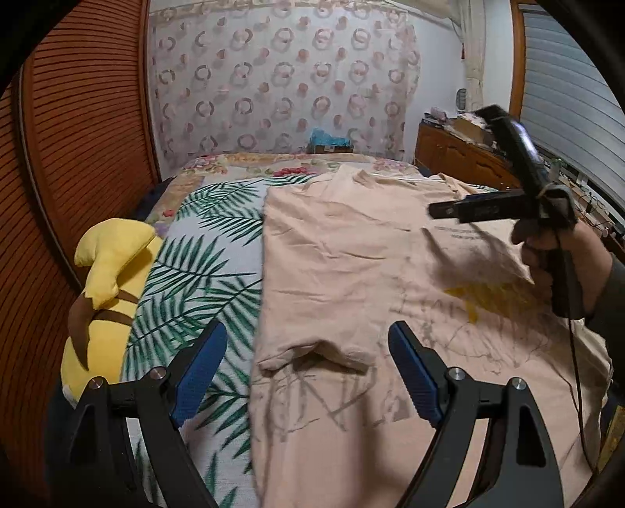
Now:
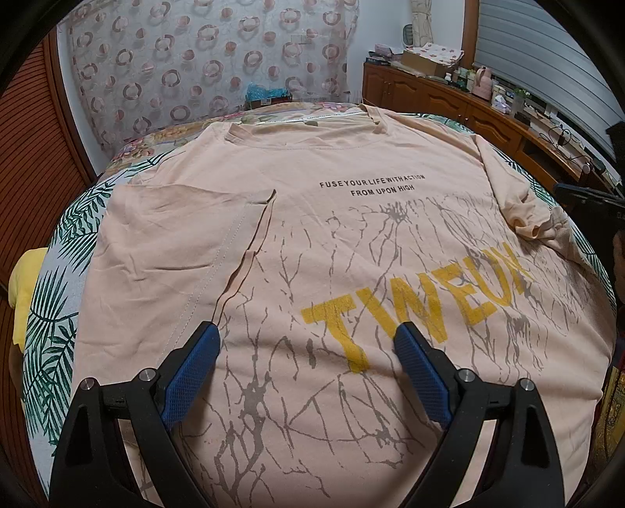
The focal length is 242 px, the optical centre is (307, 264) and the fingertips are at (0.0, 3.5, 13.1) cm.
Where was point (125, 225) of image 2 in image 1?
[299, 219]
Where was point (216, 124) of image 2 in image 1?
[340, 165]
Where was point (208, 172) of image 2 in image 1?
[356, 201]
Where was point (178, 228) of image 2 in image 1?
[351, 231]
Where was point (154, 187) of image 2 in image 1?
[319, 200]
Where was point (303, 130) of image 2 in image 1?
[408, 187]
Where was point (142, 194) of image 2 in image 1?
[308, 202]
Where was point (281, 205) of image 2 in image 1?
[415, 234]
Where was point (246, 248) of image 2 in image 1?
[404, 254]
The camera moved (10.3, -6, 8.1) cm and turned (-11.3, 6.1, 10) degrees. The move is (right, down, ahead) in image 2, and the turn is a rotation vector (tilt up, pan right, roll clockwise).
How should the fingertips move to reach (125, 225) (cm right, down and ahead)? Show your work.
Same point in image 1: (299, 219)
Lens distortion: too large to triangulate
Estimated depth: about 15.6 cm
Right of the camera: about -14.9 cm
Down from the camera: about -3.2 cm
From the fingertips = (right, down, depth) - fingertips = (-14.9, -3.2, 15.6) - (0.0, 3.5, 13.1) = (-14.9, -6.7, 2.5) cm
Would closing now pinch that exact spot? no
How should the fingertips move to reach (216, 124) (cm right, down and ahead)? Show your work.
Same point in image 1: (340, 165)
Lens distortion: too large to triangulate
Estimated depth: about 24.8 cm
Right of the camera: about -11.2 cm
Down from the camera: about -17.3 cm
From the fingertips = (right, down, depth) - fingertips = (-11.2, -17.3, 24.8) - (0.0, 3.5, 13.1) = (-11.2, -20.8, 11.7) cm
Would closing now pinch that exact spot? no
